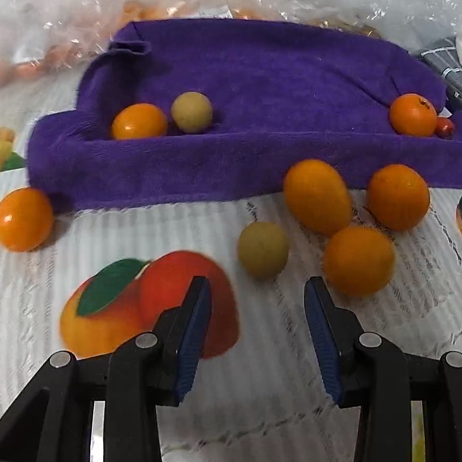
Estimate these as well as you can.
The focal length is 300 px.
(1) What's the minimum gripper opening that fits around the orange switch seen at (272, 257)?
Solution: Orange switch not visible.
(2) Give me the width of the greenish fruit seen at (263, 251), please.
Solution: About 0.9 in.
